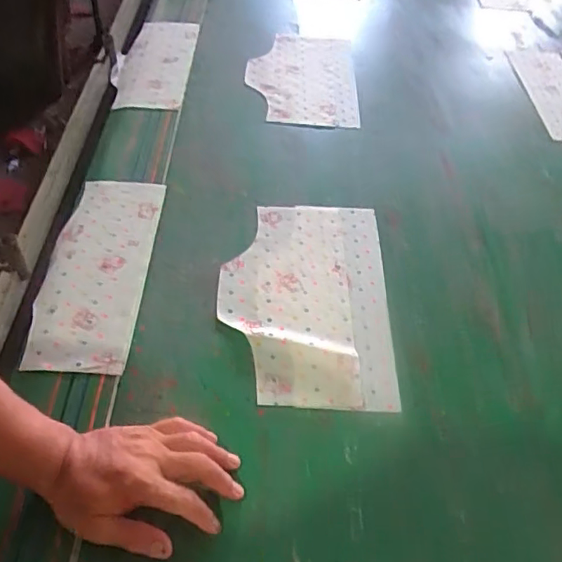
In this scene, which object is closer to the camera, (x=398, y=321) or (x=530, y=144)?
(x=398, y=321)

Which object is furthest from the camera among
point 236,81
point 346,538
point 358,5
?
point 358,5

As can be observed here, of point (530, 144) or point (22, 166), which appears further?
point (22, 166)

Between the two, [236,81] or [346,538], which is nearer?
[346,538]

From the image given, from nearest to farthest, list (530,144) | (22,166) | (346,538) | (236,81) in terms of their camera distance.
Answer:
(346,538), (530,144), (236,81), (22,166)

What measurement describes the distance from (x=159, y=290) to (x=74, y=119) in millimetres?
476

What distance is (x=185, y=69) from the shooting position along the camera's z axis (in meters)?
1.06

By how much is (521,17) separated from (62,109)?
2132 mm

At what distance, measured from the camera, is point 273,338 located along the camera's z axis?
2.181ft

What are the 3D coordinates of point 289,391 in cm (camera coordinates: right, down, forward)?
(0.9, 12.4, 61.9)

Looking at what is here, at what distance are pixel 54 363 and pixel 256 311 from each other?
243 mm

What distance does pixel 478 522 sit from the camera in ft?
1.79

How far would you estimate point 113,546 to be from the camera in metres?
0.49

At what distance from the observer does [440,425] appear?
0.61 meters

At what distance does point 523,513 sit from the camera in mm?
554

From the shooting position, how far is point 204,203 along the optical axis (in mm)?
816

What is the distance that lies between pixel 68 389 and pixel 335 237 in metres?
0.40

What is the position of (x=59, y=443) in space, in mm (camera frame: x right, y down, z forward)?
(-202, 148, 502)

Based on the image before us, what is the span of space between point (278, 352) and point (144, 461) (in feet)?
0.68

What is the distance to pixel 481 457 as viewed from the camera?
1.935 ft

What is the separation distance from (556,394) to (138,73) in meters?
0.91

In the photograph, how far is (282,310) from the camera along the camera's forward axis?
0.69m

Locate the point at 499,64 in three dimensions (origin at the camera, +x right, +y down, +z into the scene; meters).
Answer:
(0.457, -0.451, 1.132)
